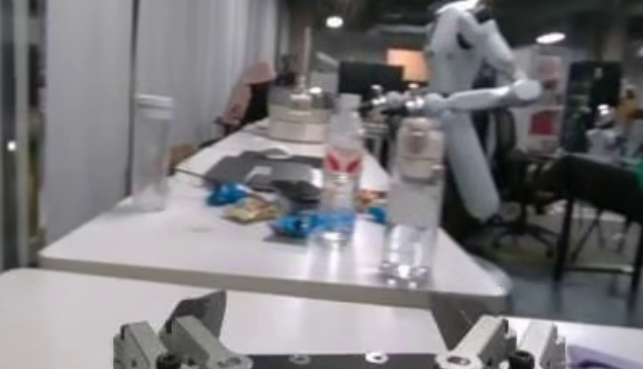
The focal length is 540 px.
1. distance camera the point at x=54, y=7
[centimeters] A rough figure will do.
Its depth is about 204 cm.
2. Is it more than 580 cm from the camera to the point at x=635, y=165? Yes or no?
No
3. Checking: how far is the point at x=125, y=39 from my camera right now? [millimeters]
2818 mm from the camera.
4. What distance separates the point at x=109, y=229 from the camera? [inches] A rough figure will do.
31 in.
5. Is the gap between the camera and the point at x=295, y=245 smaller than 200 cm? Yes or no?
Yes
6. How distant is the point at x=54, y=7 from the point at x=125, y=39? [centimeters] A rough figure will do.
Roughly 78 cm.
